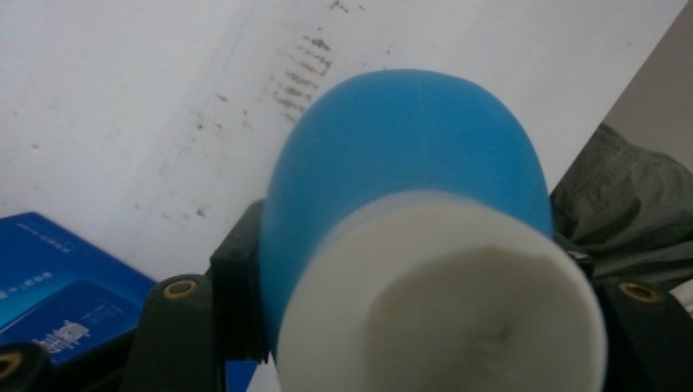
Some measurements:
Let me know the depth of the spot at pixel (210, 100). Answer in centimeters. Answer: About 30.3 cm.
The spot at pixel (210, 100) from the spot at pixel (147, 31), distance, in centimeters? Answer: About 7.5 cm.
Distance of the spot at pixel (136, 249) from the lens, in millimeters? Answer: About 325 mm.
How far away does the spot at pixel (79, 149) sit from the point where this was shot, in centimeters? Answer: About 31.2 cm.
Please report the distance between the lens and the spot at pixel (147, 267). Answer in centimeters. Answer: About 32.7 cm.
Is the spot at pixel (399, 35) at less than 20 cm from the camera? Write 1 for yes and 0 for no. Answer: 0
